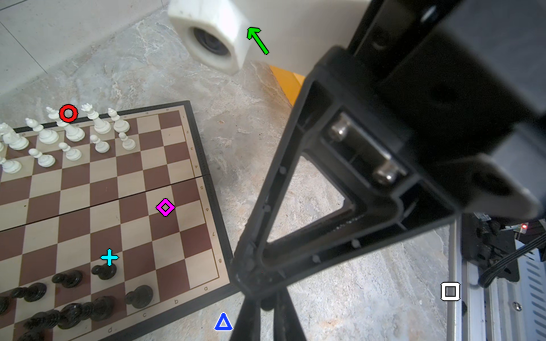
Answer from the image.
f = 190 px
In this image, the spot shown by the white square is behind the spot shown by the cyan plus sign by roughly 4.4cm.
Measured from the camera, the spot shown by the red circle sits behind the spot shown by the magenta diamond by 6.2cm.
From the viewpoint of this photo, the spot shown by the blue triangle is 21.4cm away.
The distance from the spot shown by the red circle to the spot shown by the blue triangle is 37.8cm.
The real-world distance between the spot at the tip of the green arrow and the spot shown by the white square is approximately 37.3cm.
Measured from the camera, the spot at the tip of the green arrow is 8.9cm away.
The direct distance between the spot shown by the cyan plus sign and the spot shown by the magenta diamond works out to 7.4cm.
